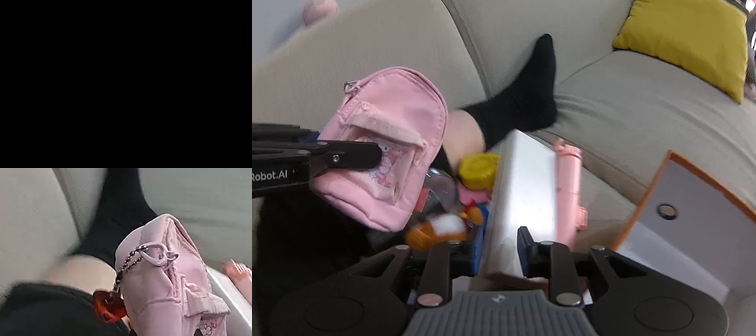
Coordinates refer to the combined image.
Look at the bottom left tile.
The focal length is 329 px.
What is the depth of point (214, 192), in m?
0.573
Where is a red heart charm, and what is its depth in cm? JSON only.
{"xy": [109, 305], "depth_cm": 15.6}
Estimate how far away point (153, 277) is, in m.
0.135
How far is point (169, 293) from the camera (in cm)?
13.1
